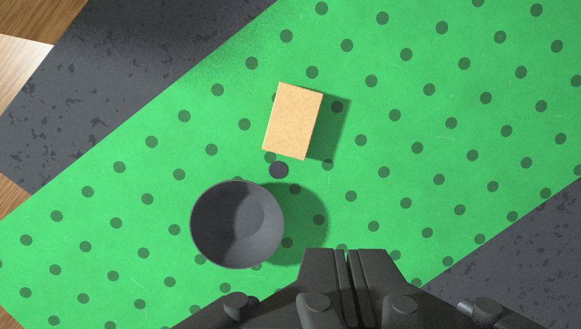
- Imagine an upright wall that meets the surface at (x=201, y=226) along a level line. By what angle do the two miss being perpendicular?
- 56°
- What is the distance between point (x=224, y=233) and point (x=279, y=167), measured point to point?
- 0.091 metres
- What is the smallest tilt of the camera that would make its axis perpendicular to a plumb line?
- 79°
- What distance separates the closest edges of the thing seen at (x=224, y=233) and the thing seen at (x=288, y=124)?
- 0.033 metres
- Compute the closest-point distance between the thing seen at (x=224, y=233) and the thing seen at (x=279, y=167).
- 0.022 metres
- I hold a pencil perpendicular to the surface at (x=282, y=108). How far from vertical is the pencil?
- 0°
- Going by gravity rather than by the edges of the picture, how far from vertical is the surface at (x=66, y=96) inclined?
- 90°
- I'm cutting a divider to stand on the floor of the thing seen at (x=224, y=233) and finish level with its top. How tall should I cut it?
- 0.031 metres
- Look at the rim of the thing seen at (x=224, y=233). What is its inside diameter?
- 0.090 metres
